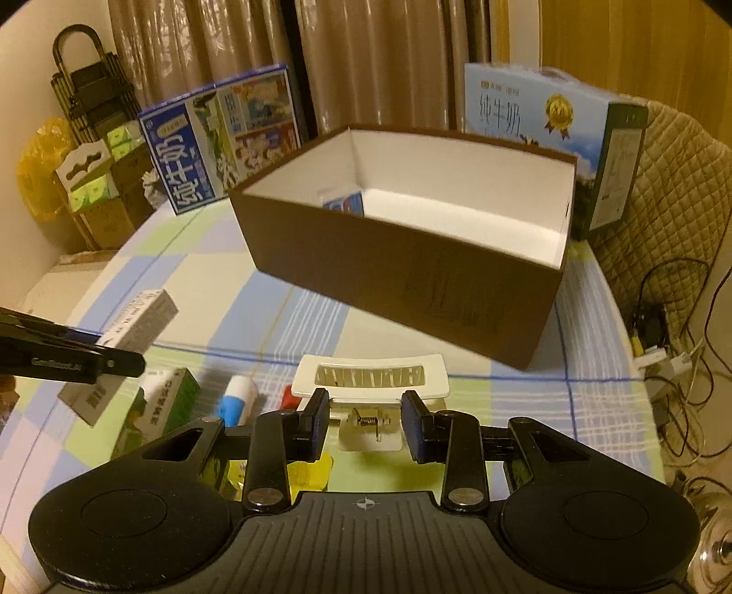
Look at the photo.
The z-distance from the camera to the spot at pixel [166, 65] is 119 centimetres.
From the lens, the spot at pixel [463, 484] is about 6 centimetres away.
Taking depth into account, the spot at pixel [166, 65] and the spot at pixel [313, 75] are 86 centimetres apart.
Looking through the camera, the spot at pixel [496, 135] is about 46 centimetres away.
